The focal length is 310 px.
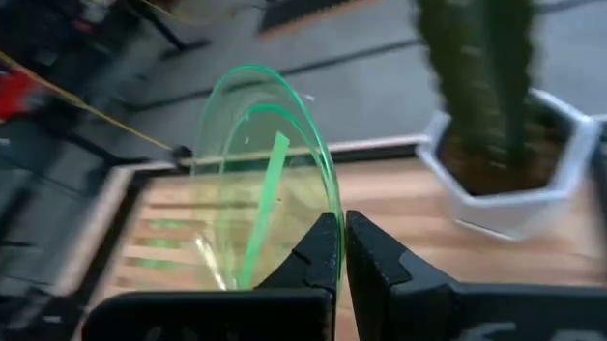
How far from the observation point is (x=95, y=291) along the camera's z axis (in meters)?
0.708

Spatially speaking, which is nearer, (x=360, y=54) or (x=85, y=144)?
(x=360, y=54)

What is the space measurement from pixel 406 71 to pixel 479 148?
65.44 inches

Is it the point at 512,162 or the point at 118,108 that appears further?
the point at 118,108

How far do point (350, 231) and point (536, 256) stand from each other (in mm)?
380

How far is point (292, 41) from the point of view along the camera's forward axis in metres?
2.642

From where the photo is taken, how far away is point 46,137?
268.6 centimetres

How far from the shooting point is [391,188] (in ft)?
1.602

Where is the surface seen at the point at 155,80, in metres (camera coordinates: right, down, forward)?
(-1.711, -1.038, 3.644)

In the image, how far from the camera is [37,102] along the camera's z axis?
2391 millimetres

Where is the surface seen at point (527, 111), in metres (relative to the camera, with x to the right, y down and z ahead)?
(0.182, -0.048, 0.250)

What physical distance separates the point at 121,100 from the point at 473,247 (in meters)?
4.195

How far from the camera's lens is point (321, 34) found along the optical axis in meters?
2.476

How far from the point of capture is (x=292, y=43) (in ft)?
8.582

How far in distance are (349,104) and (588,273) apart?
1.658 meters

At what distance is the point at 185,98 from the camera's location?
10.029ft

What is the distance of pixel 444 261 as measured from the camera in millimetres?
400

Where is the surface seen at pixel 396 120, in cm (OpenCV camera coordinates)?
(49.7, -26.7, 165.8)

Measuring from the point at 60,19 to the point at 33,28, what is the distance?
238mm

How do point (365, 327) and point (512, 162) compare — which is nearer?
point (365, 327)

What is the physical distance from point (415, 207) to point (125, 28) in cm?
399.9

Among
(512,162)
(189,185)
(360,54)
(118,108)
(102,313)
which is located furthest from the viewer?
(118,108)

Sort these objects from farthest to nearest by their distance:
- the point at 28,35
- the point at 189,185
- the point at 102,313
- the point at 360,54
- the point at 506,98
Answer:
the point at 28,35 > the point at 360,54 > the point at 189,185 > the point at 506,98 > the point at 102,313
